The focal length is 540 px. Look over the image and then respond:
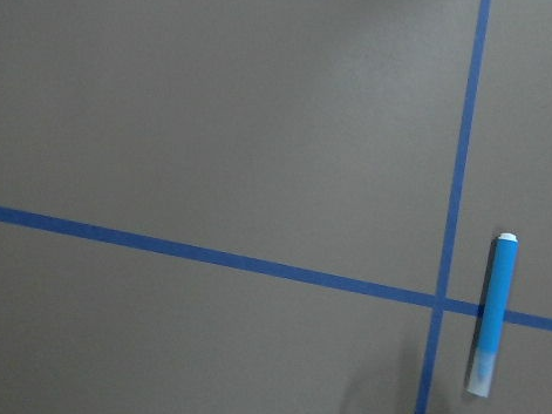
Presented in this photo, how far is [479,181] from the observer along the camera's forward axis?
17.91 inches

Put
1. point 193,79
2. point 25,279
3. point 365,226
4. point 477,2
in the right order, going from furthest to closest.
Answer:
1. point 477,2
2. point 365,226
3. point 193,79
4. point 25,279

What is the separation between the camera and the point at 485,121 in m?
0.457

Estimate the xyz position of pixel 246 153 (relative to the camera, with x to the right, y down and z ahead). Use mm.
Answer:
(-22, -40, 402)

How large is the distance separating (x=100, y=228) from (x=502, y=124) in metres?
0.336

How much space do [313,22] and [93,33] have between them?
6.48 inches

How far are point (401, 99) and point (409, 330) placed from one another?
184mm

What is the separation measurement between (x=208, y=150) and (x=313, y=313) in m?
0.146

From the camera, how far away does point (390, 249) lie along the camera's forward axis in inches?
17.01

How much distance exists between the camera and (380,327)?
0.429 metres

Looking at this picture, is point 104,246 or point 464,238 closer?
point 104,246

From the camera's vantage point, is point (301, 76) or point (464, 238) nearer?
point (301, 76)

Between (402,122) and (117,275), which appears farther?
(402,122)

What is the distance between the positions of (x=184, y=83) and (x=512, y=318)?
32.8 centimetres

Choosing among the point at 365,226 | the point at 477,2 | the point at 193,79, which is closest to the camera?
the point at 193,79

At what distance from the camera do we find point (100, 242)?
1.229ft

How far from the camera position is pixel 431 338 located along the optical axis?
44.0cm

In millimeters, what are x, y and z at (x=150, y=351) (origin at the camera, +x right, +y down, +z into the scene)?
(-88, 101, 383)

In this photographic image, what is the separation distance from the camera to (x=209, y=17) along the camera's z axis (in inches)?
15.60

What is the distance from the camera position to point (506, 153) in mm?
463

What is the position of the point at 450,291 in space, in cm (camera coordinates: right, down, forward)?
(14.1, 6.8, 44.5)

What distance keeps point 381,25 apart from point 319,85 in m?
0.074

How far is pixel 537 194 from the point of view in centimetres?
47.0
